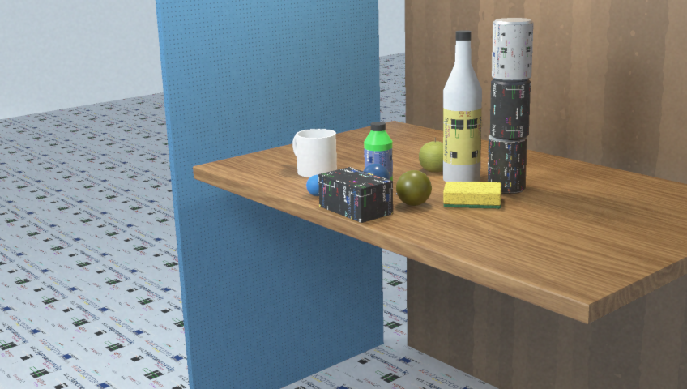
- Along the viewing direction, how far away is the surface at (569, 161) (m)? Answer in JSON.
- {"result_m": 1.97}
- From the camera's point of view, is the surface at (448, 331) or the can seen at (507, 164) farther away? Answer in JSON.
- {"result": "surface at (448, 331)"}
- Estimate the distance between the camera and the bottle seen at (462, 117). Report lengths in m. Answer in JSON.
- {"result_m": 1.79}
- At what distance from the camera does the surface at (491, 150) appear (m)? Answer in JSON.
- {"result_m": 1.75}
- Between the surface at (438, 89) and the surface at (530, 46), which is further from where the shot was taken? Answer in JSON.
- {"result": "surface at (438, 89)"}
